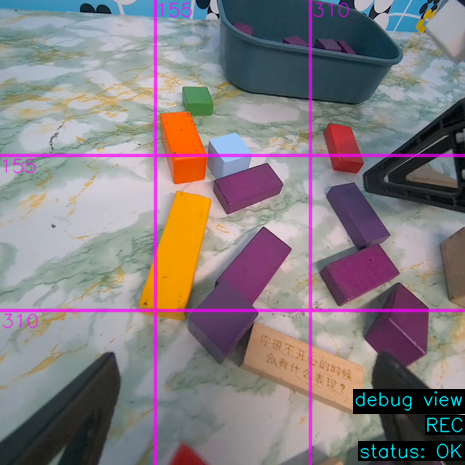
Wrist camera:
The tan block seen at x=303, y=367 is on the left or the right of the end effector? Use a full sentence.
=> The side of the gripper that the tan block seen at x=303, y=367 is on is the right.
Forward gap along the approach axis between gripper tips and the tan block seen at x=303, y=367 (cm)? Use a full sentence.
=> The tan block seen at x=303, y=367 lies ahead of the gripper tips, along the gripper axis, by 4.2cm.
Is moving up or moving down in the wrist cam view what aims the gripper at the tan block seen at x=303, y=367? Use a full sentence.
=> In the wrist camera image, pointing straight at the tan block seen at x=303, y=367 requires the gripper to move down.
